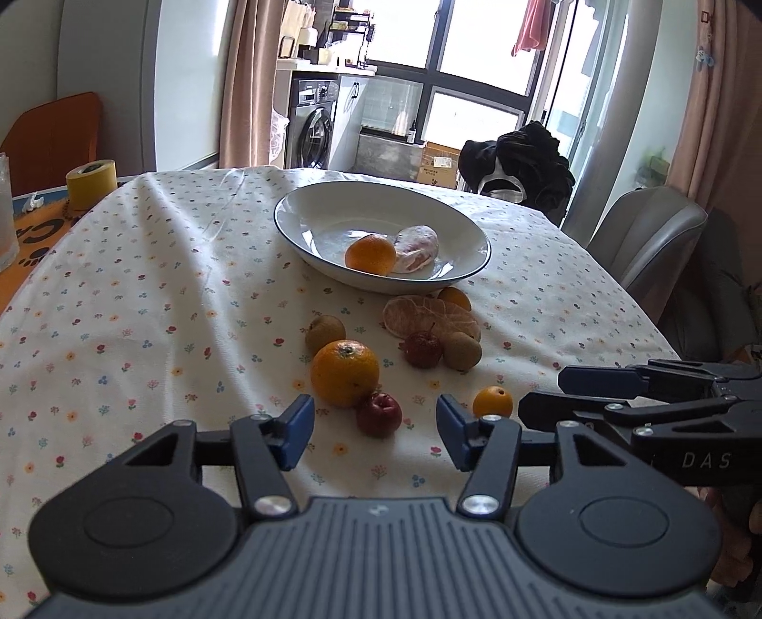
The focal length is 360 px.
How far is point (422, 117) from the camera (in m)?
2.495
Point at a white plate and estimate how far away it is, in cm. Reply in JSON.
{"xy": [324, 224], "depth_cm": 35.6}
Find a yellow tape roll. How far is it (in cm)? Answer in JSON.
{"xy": [92, 181], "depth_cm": 33.4}
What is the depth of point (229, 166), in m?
1.110
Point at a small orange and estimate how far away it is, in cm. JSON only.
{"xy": [493, 403], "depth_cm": 19.8}
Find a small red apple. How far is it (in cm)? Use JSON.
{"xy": [380, 413], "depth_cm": 18.7}
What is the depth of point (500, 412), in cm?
19.6
